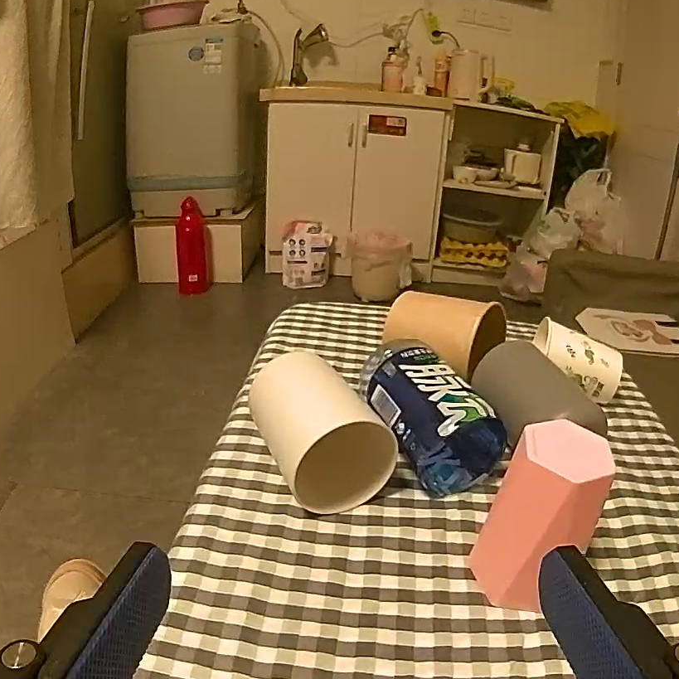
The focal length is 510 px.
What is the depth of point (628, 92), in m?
1.666
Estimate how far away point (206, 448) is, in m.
1.151
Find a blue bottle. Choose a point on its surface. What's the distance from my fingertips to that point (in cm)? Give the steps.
Where the fingertips would meet: at (351, 544), depth ≈ 13.1 cm
Blue bottle: at (453, 436), depth ≈ 30.4 cm
Forward = object depth - fingertip depth = 30.4 - 13.1 = 17.3 cm
Right of the fingertips ≈ 6.1 cm
Down from the fingertips ≈ -1.9 cm
Total distance = sqrt(forward^2 + right^2 + down^2) = sqrt(17.3^2 + 6.1^2 + (-1.9)^2) = 18.4 cm
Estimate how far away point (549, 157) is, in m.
1.897
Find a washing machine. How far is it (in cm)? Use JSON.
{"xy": [190, 118], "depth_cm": 163.1}
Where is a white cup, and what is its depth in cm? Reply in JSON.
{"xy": [595, 365], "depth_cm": 42.1}
